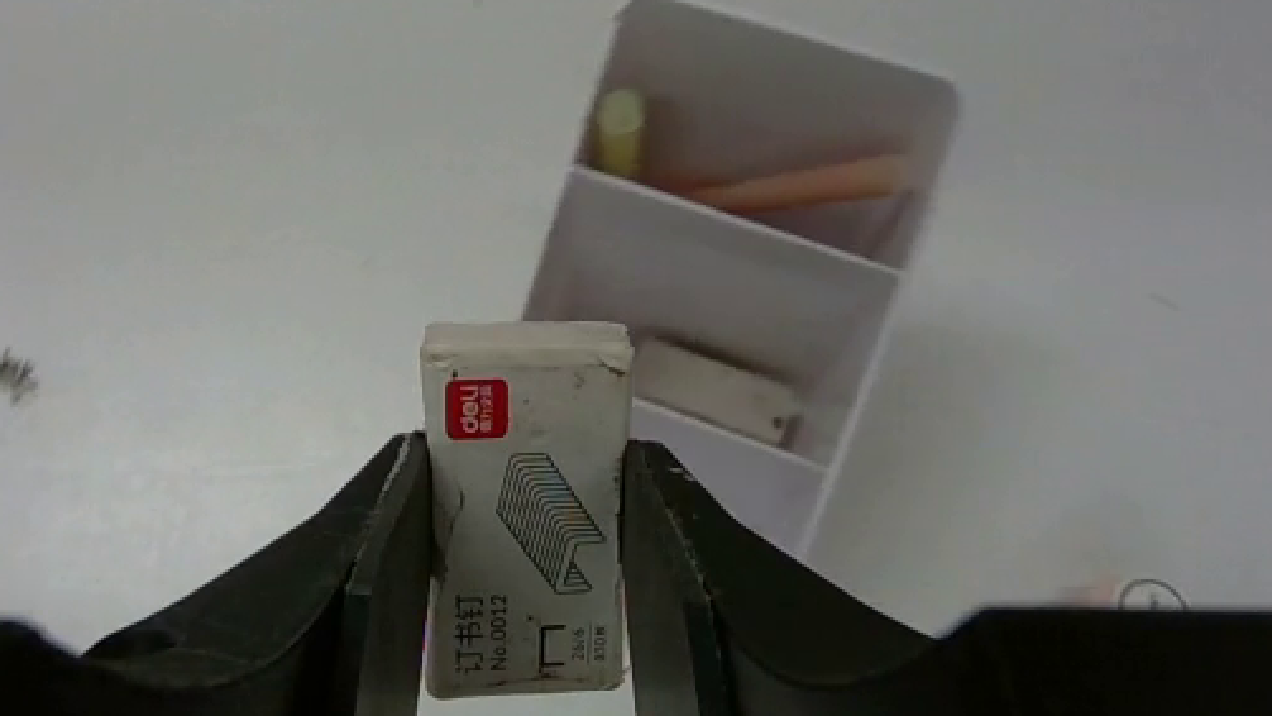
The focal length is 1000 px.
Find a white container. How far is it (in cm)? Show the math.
Position in the image: (782, 294)
Edge pixels: (556, 214), (888, 323)
Apparent size = sqrt((888 - 556)^2 + (323 - 214)^2) = 349 px
Physical size ≈ 9.5 cm
Distance = focal length * physical size / apparent size = 1000 * 9.5 / 349 = 27.2 cm
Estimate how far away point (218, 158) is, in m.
0.408
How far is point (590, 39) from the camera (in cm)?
42.4
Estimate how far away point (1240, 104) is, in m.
0.403
